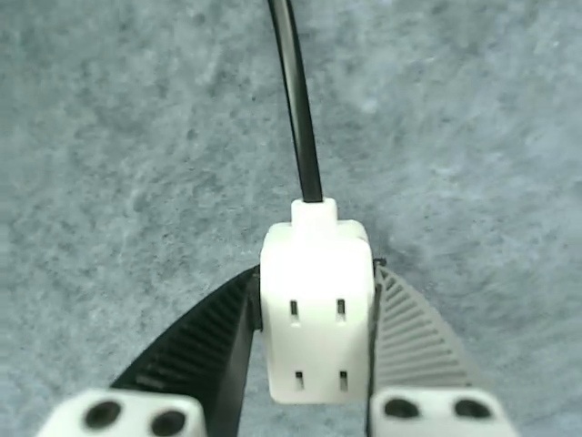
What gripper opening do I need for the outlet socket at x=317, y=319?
Close to 1.2in.
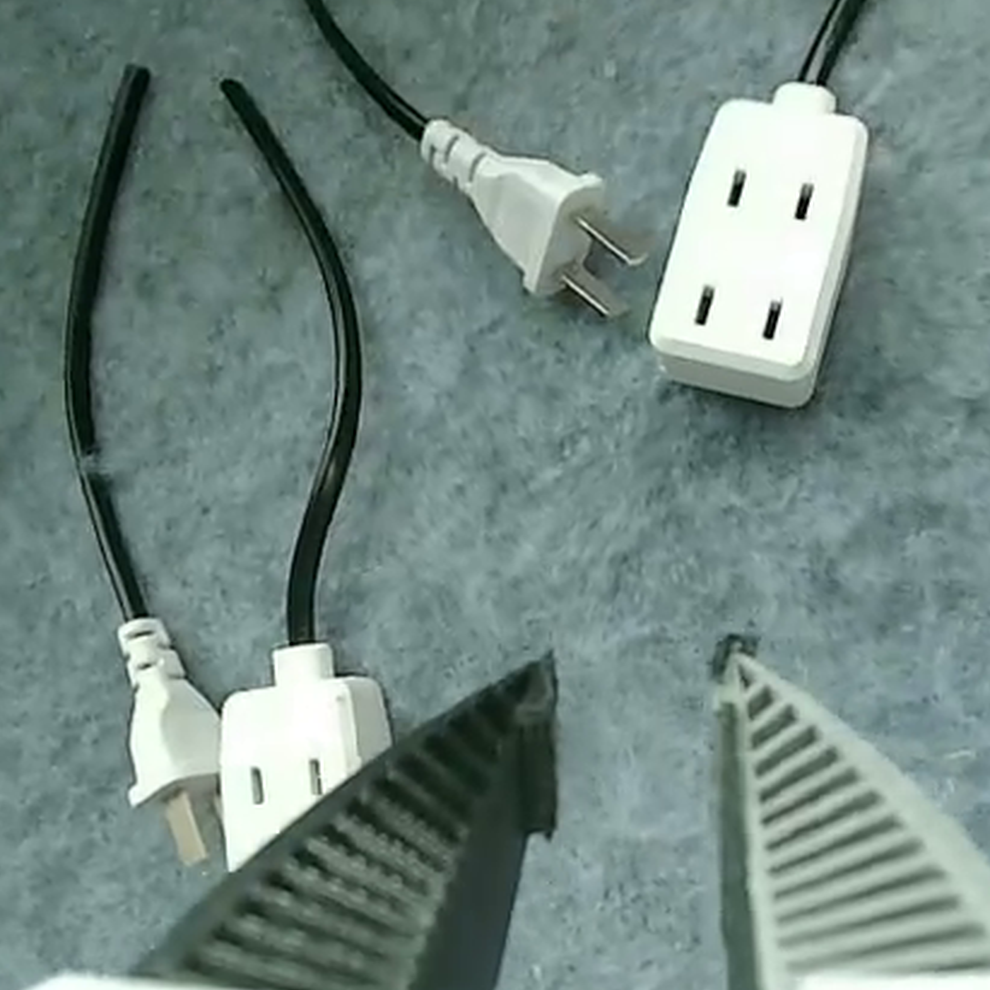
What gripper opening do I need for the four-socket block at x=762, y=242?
Close to 1.2in.
